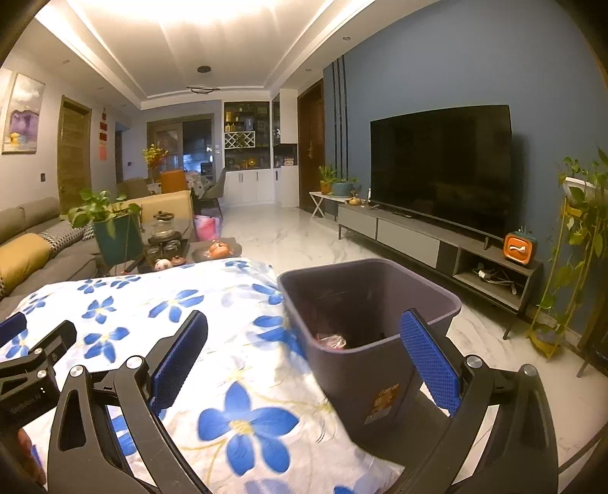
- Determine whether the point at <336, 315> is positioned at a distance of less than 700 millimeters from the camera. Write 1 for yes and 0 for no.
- 1
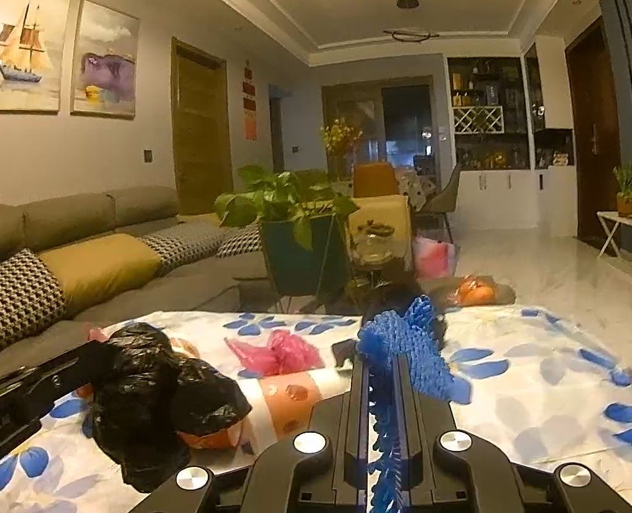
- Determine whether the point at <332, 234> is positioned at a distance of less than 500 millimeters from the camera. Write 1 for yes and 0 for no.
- 0
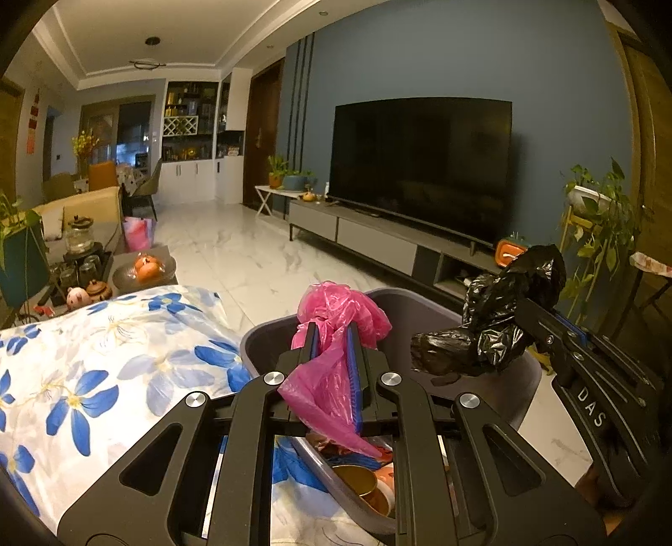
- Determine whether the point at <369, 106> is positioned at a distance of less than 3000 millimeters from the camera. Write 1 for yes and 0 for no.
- 1
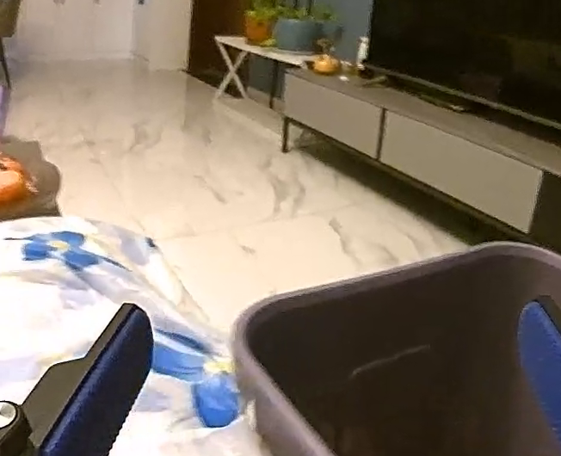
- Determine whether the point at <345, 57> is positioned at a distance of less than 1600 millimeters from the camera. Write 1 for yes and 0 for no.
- 0
